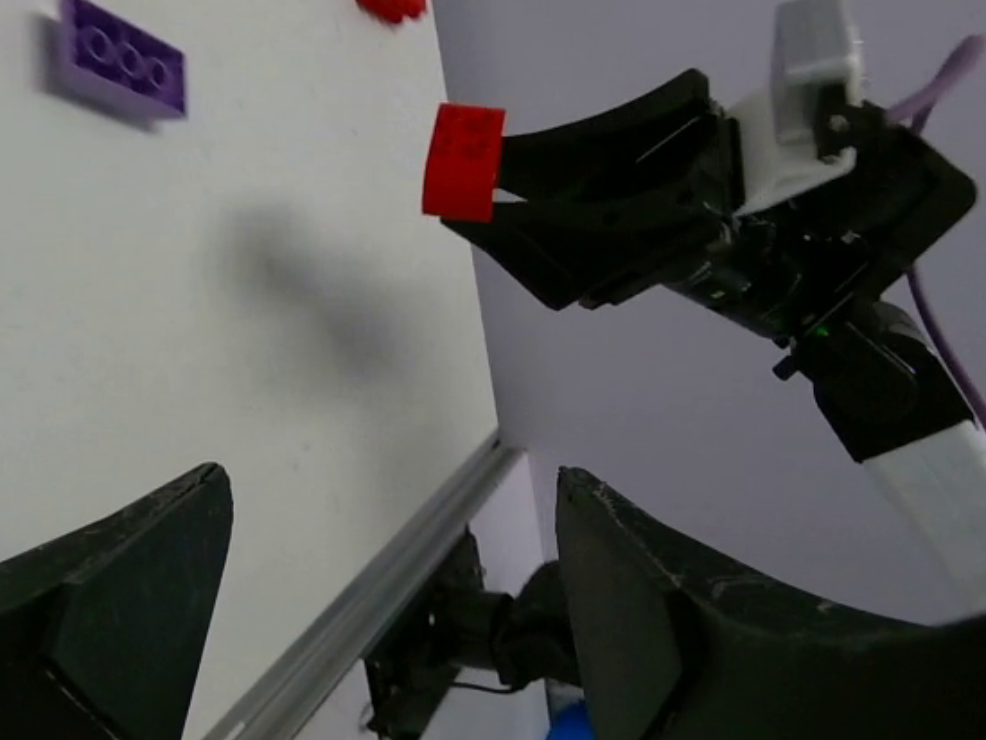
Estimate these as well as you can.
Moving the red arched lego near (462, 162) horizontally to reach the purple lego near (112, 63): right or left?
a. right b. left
b
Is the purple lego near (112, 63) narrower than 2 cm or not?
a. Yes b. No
b
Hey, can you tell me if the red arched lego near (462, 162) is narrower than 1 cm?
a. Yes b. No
b
